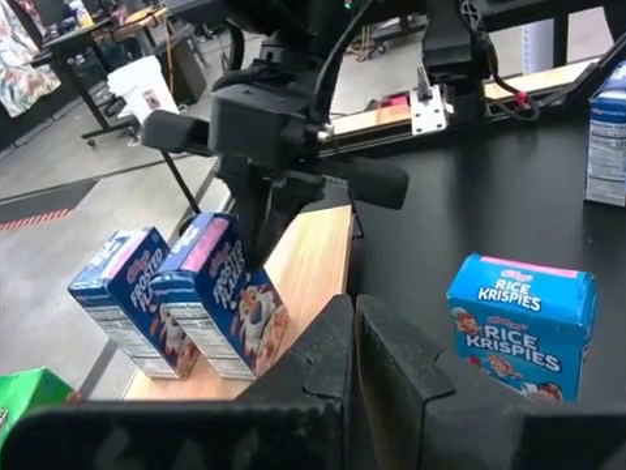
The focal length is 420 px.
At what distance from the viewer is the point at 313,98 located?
0.261 m

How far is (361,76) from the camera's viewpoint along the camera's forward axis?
3322 mm

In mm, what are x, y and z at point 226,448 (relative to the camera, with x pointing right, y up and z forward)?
(-7, -18, 36)

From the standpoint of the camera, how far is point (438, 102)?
68.7 cm

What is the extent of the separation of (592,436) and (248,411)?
29 mm

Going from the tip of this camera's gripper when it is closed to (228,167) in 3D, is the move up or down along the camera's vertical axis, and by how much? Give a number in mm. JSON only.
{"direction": "up", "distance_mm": 66}

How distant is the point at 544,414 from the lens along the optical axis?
3.4cm

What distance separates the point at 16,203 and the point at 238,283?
4.131 m

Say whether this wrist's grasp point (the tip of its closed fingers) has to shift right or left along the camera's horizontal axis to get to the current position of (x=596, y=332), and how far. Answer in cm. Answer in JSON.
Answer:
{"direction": "right", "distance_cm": 21.9}

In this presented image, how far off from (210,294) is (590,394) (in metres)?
0.284

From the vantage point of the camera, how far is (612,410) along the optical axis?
0.114 feet

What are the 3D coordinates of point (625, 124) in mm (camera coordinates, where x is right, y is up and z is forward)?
(276, 97, 369)

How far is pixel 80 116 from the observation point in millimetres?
5160

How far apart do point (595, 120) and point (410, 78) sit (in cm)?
284.2

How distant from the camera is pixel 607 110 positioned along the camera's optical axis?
37.2 cm

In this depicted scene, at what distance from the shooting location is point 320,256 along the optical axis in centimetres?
44.4

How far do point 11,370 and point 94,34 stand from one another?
2.881 meters

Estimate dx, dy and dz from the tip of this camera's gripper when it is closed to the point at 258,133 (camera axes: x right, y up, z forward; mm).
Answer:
(-40, 75, 120)

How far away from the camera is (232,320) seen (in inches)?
12.62

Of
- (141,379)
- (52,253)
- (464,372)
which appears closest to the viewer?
(464,372)

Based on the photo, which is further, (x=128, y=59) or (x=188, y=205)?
(x=128, y=59)

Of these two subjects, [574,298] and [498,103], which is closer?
[574,298]

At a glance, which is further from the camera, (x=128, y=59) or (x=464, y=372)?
(x=128, y=59)

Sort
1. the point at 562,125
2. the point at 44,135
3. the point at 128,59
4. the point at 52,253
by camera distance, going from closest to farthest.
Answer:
1. the point at 562,125
2. the point at 52,253
3. the point at 128,59
4. the point at 44,135

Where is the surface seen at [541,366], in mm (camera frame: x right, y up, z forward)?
(137, -79, 250)

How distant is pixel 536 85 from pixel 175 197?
2.443m

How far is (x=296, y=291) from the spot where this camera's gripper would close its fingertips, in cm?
31.1
